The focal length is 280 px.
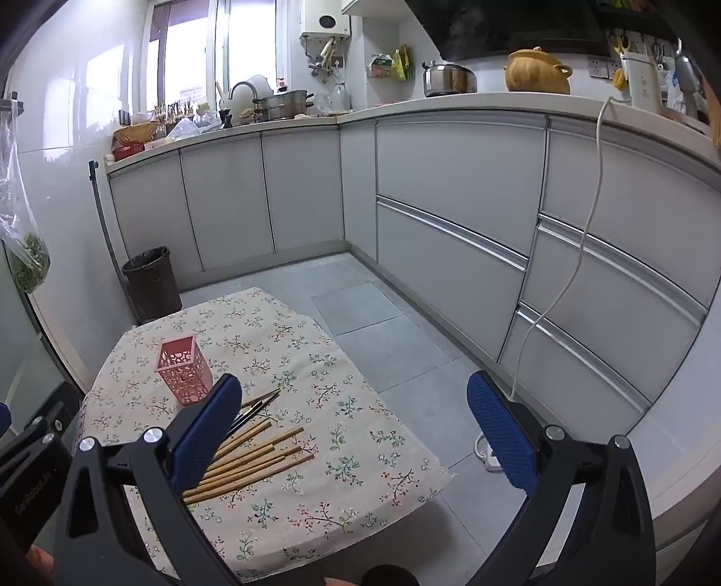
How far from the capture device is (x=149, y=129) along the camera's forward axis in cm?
91.3

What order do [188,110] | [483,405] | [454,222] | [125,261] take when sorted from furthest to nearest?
[188,110] > [125,261] > [454,222] > [483,405]

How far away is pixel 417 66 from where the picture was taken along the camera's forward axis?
1.230 metres

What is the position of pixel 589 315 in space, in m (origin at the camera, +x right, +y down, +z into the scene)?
(0.472, 0.035, 0.412)

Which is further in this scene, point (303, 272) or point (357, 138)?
point (303, 272)

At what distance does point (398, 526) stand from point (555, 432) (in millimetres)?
579

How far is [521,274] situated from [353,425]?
19.69 inches

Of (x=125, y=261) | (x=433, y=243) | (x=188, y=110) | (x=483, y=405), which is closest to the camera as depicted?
(x=483, y=405)

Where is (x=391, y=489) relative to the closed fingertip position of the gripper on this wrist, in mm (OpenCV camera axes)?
(46, 213, 169)

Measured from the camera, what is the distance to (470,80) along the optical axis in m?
0.773

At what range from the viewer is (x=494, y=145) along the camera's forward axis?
1.721ft

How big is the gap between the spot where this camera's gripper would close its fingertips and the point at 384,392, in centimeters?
68.6

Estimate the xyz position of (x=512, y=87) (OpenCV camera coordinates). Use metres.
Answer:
(0.484, -0.651, 0.566)

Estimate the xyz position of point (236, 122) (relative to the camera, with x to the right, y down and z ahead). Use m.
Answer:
(-0.668, -0.989, 1.227)

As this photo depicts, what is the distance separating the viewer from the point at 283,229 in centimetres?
140.5

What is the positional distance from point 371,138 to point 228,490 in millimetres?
1209

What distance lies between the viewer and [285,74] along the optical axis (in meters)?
1.412

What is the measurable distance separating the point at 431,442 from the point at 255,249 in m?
1.233

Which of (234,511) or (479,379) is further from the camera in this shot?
(234,511)

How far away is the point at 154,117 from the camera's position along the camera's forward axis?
1.151m

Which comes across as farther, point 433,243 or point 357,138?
point 357,138

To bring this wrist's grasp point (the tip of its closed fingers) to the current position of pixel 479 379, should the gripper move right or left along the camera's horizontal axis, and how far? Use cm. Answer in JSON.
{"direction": "right", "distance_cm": 4.9}

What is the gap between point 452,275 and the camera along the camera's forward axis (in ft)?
2.695

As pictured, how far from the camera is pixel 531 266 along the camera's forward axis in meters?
0.537

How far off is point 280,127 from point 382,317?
3.320ft

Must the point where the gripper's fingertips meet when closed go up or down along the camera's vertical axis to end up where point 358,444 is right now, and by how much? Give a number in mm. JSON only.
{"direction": "down", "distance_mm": 176}

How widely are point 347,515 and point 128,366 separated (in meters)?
0.576
